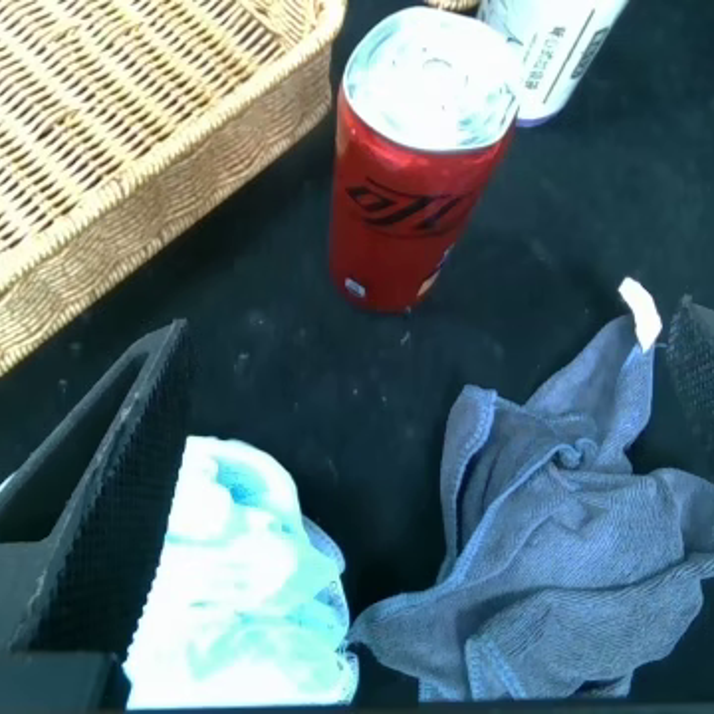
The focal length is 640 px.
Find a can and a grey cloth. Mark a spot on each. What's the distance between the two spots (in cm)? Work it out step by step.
Can: pixel (425, 108), depth ≈ 19.1 cm
Grey cloth: pixel (588, 544), depth ≈ 26.0 cm
Difference in the image plane ≈ 16.7 cm
Depth difference = 26.0 − 19.1 = 6.9 cm
Straight-line distance = √(difference in the image plane² + depth difference²) = √(16.7² + 6.9²) = 18.1 cm
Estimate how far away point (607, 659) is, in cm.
26.3
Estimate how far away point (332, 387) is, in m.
0.31
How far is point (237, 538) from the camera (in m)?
0.20
